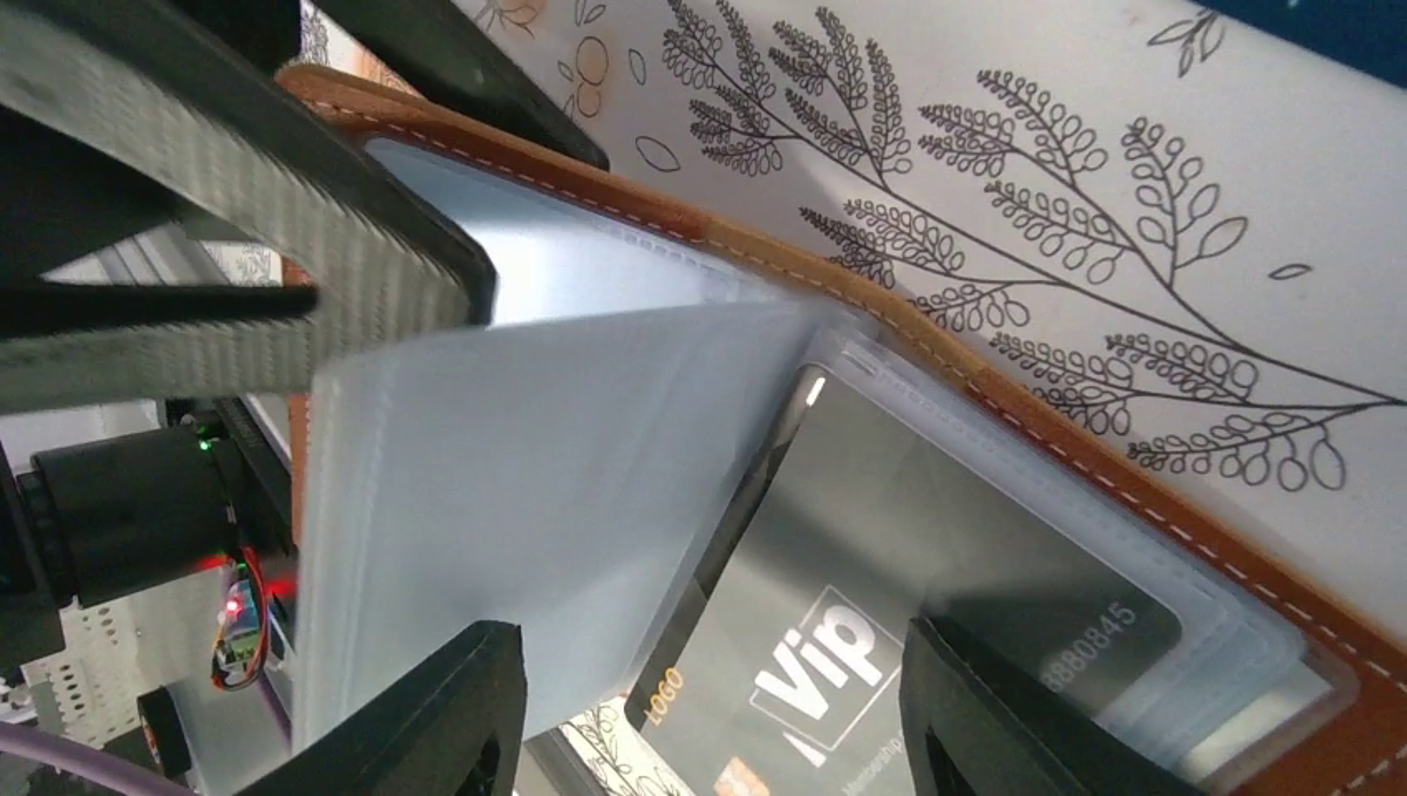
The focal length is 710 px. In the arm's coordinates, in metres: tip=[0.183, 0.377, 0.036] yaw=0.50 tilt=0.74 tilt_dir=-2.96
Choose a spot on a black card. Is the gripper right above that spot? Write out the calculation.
Black card: pixel (881, 534)
Spot straight below the gripper: (790, 612)
Offset right in the picture ≈ 0.013 m
Offset up in the picture ≈ 0.016 m
Picture right, in the arm's axes = (cos(yaw), sin(yaw)) = (cos(0.50), sin(0.50)) = (0.878, 0.479)
Picture up, in the arm's axes = (-sin(yaw), cos(yaw)) = (-0.479, 0.878)
Move = offset right · picture right + offset up · picture up = 0.013 · (0.878, 0.479) + 0.016 · (-0.479, 0.878) = (0.004, 0.020) m
New position = tip + move = (0.183, 0.377) + (0.004, 0.020) = (0.187, 0.397) m
Distance to move = √(0.004² + 0.020²) = 0.02040 m
Lined up (within 0.02 m)? 0.02040 ≥ 0.02, so no
